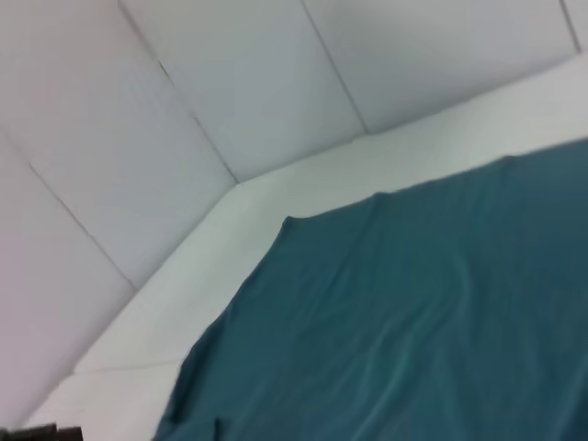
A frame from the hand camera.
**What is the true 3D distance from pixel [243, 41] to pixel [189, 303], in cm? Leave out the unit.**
53.3

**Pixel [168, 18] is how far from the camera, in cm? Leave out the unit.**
115.3

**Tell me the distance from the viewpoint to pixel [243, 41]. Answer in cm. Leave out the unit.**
110.6

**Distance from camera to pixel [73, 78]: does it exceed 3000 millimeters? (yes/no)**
No.

